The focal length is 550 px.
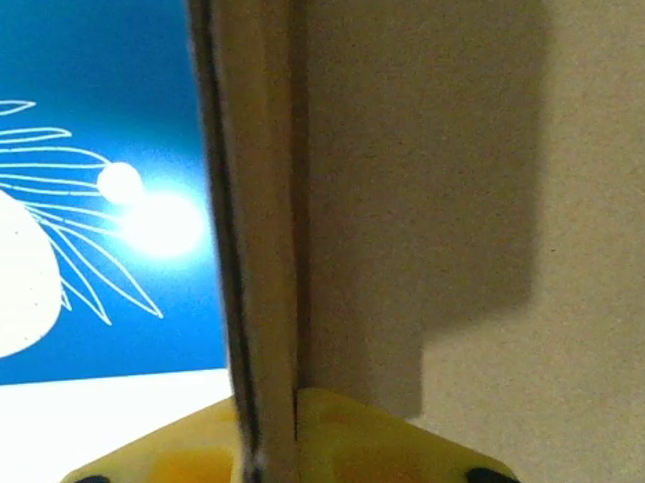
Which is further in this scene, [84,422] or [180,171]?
[84,422]

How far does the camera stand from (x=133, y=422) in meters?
0.53

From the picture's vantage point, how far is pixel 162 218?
1.510 feet

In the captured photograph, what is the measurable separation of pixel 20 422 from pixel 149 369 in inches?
5.27

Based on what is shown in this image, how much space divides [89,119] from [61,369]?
0.775 ft

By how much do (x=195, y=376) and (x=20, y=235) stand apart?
20.9cm

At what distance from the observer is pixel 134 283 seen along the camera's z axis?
47.7 cm

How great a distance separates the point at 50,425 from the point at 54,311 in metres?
0.13

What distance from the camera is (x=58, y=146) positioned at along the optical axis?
41.8 centimetres

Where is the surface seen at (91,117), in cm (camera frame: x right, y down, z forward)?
(-18.4, -9.9, 41.5)

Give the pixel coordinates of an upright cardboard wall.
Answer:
(419,89)

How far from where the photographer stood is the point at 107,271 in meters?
0.47

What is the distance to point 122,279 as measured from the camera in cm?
47.3

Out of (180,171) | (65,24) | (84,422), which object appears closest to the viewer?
(65,24)

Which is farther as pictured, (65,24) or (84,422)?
(84,422)

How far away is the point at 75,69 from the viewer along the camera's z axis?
39.8 cm

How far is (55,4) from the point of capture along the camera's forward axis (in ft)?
1.24

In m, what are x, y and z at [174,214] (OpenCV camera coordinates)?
(-0.128, -0.023, 0.461)
